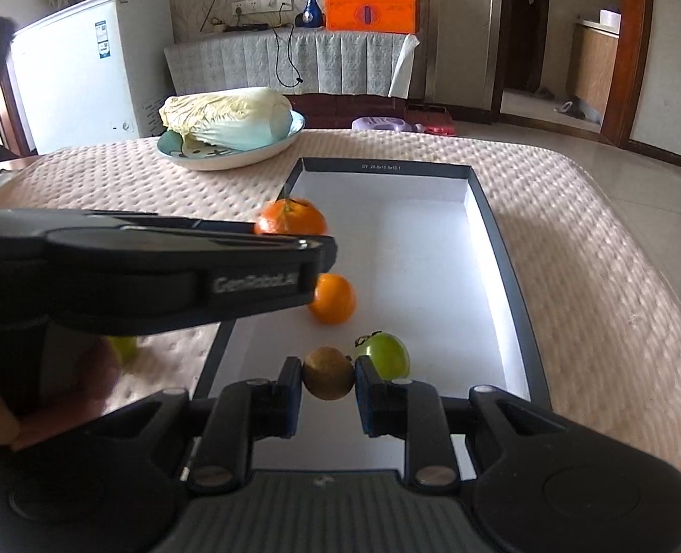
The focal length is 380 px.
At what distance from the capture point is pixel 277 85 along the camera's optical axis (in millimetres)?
1645

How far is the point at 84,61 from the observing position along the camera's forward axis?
4.412 feet

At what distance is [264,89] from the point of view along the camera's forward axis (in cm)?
43.3

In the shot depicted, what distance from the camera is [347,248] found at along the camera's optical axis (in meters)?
0.32

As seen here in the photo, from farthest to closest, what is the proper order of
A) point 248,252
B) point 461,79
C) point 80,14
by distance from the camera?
point 461,79 > point 80,14 > point 248,252

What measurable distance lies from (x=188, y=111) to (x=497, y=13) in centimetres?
193.4

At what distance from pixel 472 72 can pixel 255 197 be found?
6.425 feet

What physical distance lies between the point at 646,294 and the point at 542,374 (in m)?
0.21

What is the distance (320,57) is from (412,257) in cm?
157.4

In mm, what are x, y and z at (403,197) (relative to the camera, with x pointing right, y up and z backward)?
(63, 78, -372)

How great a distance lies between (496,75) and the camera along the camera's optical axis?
1.81 meters

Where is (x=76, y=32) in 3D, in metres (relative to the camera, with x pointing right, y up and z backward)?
(-1.264, 1.188, -1.226)

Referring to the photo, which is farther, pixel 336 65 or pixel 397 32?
pixel 336 65

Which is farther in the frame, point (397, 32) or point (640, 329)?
point (397, 32)

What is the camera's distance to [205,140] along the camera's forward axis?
1.536ft

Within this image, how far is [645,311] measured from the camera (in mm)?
254

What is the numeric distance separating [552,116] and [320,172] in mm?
2648

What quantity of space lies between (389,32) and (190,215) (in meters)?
1.52

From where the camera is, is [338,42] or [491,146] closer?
[491,146]

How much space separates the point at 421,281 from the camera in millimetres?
287

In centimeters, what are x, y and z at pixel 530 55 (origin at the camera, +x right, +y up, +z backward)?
(169.1, 192.5, -264.0)

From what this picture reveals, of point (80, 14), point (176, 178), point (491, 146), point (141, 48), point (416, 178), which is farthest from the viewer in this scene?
point (141, 48)

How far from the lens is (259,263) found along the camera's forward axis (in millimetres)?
106
